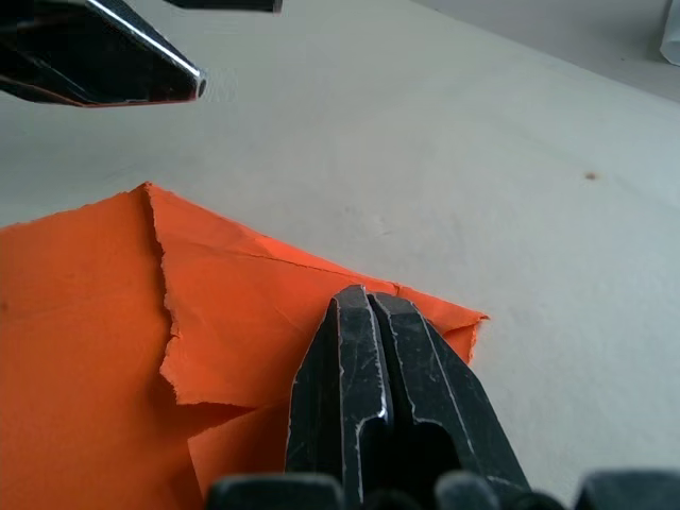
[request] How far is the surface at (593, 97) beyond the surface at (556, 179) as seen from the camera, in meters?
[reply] roughly 0.027 m
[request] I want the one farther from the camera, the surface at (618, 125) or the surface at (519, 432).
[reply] the surface at (618, 125)
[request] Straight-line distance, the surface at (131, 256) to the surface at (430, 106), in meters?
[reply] roughly 0.125 m
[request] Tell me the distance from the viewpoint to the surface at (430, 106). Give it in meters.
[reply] roughly 0.169 m
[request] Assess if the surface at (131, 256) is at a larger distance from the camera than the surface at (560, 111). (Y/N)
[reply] N
